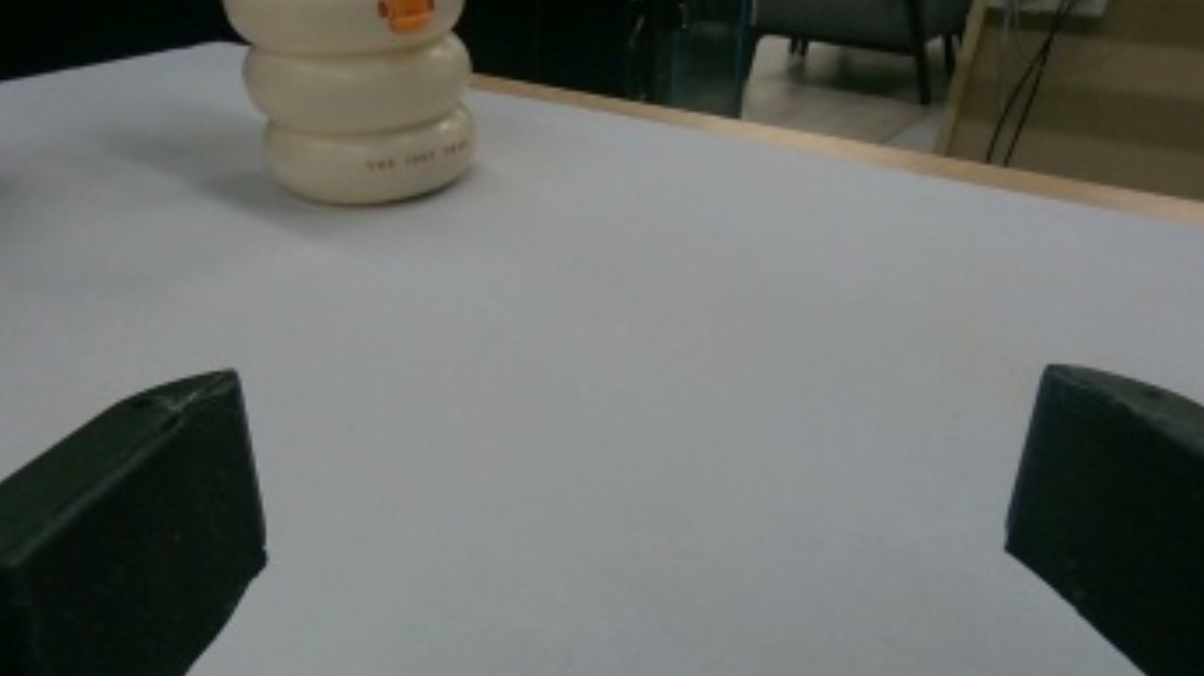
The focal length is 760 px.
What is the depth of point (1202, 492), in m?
0.069
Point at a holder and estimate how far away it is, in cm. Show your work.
Position in the image: (365, 110)
Opposite edges: (250, 98), (463, 98)
Apparent size = 463 - 250 = 213 px
Real size ≈ 9.5 cm
Depth = focal length * real size / apparent size = 760 * 9.5 / 213 = 33.9 cm
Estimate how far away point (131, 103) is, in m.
0.509
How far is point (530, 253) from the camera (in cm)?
31.6
